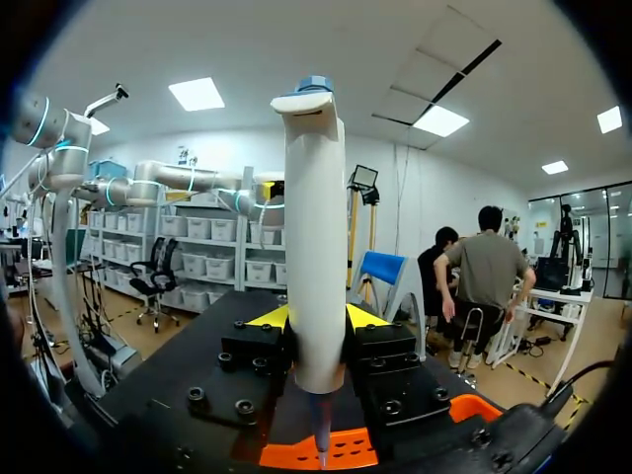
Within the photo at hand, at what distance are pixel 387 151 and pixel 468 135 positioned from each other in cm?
133.3

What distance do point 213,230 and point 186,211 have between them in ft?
2.45

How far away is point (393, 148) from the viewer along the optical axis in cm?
294.0

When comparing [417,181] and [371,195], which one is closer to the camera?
[371,195]

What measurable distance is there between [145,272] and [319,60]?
306.1cm

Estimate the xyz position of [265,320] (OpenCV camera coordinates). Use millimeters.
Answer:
(-23, 37, 79)

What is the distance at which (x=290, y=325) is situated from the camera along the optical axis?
79mm

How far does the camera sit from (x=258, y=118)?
246.8 cm

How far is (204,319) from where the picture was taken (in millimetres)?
579

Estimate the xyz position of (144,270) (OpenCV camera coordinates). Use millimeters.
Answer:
(-2234, 487, 1921)

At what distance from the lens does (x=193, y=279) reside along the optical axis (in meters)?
2.40

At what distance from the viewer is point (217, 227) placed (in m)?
2.10

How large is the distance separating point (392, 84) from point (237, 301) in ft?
7.44

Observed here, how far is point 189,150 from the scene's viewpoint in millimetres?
2593

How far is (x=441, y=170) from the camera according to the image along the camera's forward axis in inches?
119.62

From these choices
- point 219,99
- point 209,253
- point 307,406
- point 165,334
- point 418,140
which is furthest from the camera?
point 418,140

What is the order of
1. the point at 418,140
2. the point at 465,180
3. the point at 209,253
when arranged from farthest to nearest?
1. the point at 465,180
2. the point at 418,140
3. the point at 209,253

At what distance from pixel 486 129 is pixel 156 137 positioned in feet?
16.94

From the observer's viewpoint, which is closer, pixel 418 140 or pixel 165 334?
pixel 165 334

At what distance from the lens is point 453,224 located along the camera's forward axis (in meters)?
3.01

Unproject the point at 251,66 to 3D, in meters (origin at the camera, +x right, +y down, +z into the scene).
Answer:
(-0.664, -1.592, 1.460)

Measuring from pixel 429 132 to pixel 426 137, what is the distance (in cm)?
16.1

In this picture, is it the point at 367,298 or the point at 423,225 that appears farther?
the point at 423,225
